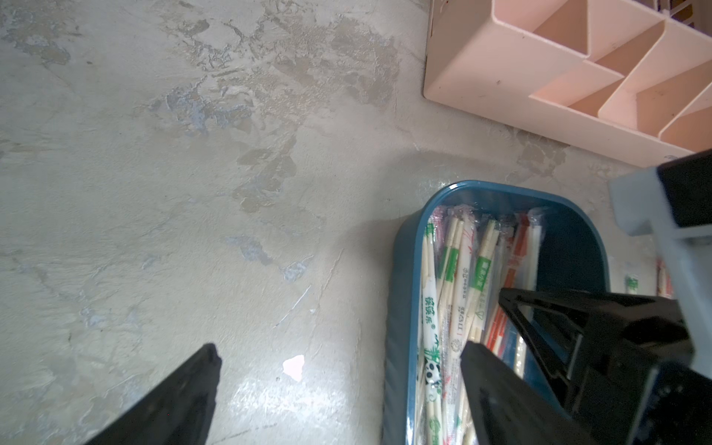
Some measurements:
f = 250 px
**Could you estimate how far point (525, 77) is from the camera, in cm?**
roughly 20.0 cm

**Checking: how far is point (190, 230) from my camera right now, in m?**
roughly 0.196 m

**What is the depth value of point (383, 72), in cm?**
roughly 25.1 cm

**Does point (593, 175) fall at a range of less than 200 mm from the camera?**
nope

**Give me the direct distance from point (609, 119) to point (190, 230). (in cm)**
roughly 41.4 cm

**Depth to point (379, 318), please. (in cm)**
roughly 21.6 cm

